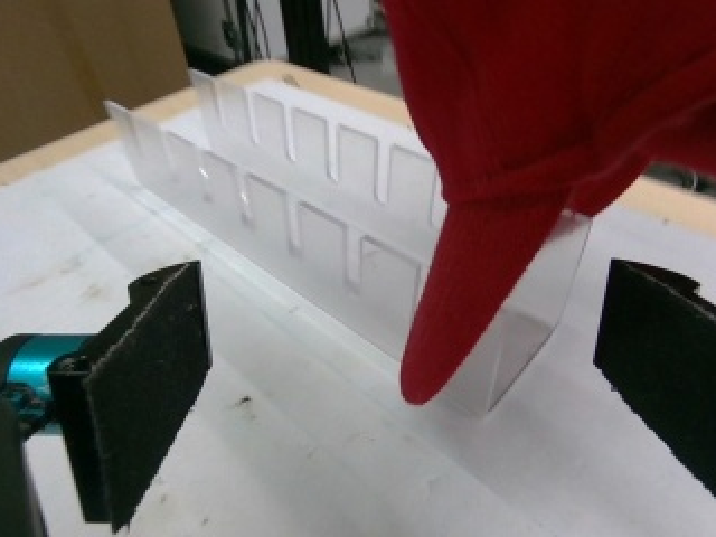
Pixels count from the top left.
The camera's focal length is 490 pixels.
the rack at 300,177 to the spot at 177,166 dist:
77 mm
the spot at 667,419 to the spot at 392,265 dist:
120 mm
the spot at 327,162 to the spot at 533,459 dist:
193 mm
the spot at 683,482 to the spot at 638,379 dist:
129 mm
